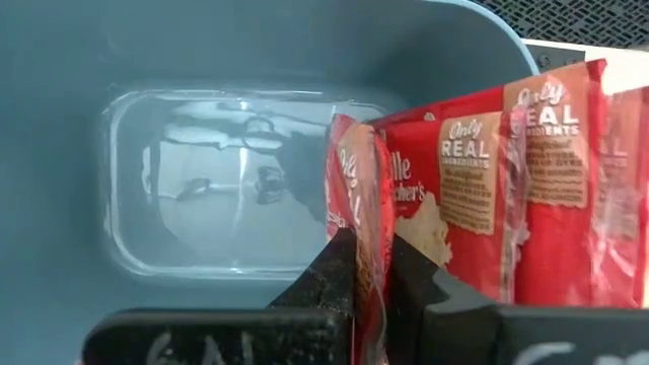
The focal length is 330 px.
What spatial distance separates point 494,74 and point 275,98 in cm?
14.9

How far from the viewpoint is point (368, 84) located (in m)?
0.238

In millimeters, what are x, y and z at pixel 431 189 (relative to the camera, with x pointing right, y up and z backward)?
(41, -2, -128)

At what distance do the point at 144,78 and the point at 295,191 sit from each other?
135mm

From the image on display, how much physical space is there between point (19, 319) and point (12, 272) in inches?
1.02

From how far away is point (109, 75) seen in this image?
0.697ft

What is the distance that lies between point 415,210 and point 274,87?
156 millimetres

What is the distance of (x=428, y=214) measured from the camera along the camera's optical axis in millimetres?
128

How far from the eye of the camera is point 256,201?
25.8 centimetres

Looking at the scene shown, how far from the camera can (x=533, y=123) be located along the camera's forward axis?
10.4 cm

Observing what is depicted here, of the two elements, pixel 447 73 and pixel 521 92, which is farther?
pixel 447 73

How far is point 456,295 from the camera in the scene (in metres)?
0.062

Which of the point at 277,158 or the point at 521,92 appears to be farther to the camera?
the point at 277,158

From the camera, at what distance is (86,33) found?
17.1cm

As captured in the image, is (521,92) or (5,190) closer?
(521,92)

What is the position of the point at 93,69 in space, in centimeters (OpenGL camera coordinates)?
(-14.2, 7.1, -20.0)

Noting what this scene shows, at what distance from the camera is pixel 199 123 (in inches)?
9.74

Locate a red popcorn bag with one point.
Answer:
(354, 193)
